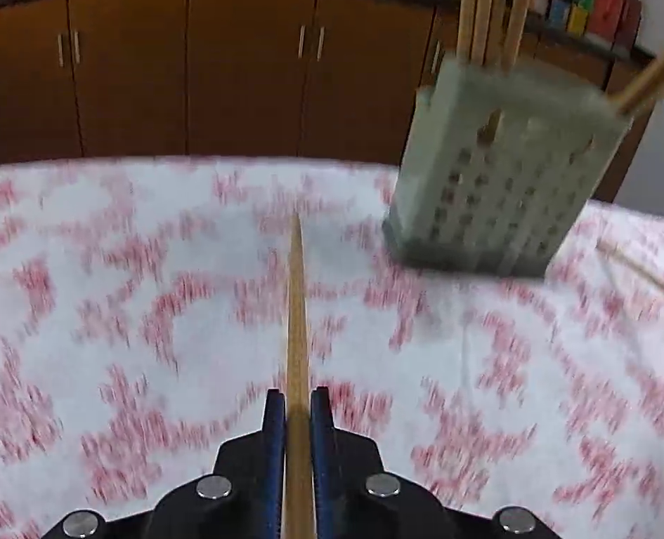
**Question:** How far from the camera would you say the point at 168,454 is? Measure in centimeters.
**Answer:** That's 16.6 centimeters.

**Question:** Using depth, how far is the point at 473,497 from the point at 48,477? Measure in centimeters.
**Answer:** approx 19.1 centimeters

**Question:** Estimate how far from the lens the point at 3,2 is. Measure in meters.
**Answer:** About 0.860 meters.

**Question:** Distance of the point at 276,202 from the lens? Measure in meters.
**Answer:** 0.318 meters, roughly.

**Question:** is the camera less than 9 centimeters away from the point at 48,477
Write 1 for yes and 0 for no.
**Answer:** 0

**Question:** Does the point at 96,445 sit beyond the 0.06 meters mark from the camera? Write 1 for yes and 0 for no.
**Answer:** 1

